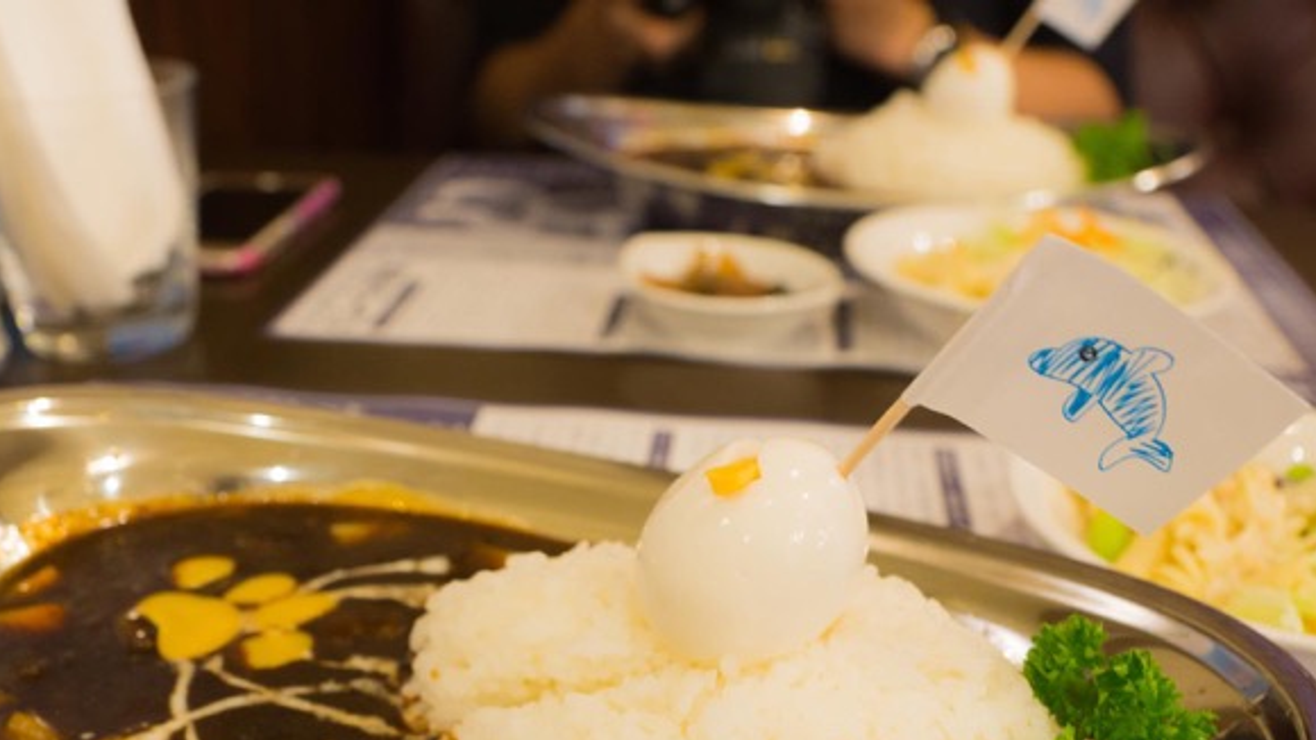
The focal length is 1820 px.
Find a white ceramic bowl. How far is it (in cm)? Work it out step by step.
Location: (972, 223)
Opposite edges: (845, 250), (1230, 273)
Size in the image = sqrt((1230 - 845)**2 + (273 - 250)**2) = 386 px
Actual size ~ 13.4 cm
Distance from the camera = focal length * actual size / size in the image = 1820 * 13.4 / 386 = 63.2 cm
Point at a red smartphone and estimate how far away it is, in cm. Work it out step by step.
Location: (257, 216)
Opposite edges: (200, 244), (336, 178)
Size in the image = sqrt((336 - 200)**2 + (244 - 178)**2) = 151 px
Actual size ~ 6.1 cm
Distance from the camera = focal length * actual size / size in the image = 1820 * 6.1 / 151 = 73.5 cm
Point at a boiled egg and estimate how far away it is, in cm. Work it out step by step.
Location: (752, 550)
Opposite edges: (656, 629), (842, 475)
Size in the image = sqrt((842 - 656)**2 + (629 - 475)**2) = 241 px
Actual size ~ 4.6 cm
Distance from the camera = focal length * actual size / size in the image = 1820 * 4.6 / 241 = 34.7 cm
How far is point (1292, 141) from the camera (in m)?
0.938
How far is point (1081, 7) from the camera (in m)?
0.686
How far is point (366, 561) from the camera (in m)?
0.434
